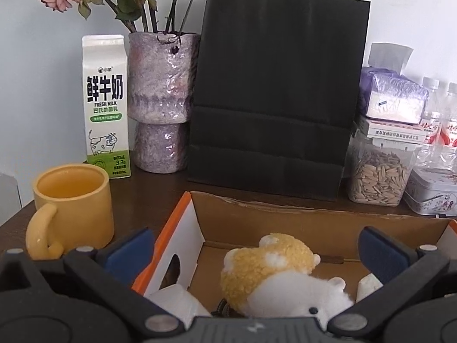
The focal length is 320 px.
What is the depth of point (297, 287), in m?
0.225
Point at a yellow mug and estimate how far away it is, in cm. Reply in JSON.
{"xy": [72, 207], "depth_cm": 29.1}
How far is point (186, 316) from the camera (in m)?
0.175
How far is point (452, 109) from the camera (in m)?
0.543
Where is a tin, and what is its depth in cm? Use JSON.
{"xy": [436, 192], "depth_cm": 48.5}
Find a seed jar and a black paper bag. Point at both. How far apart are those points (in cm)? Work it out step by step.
Seed jar: at (380, 176), depth ≈ 50.0 cm
Black paper bag: at (276, 94), depth ≈ 48.7 cm
Difference across the image ≈ 21.4 cm
Depth difference = 50.0 - 48.7 = 1.3 cm
Distance = sqrt(difference across the image^2 + depth difference^2) = sqrt(21.4^2 + 1.3^2) = 21.4 cm
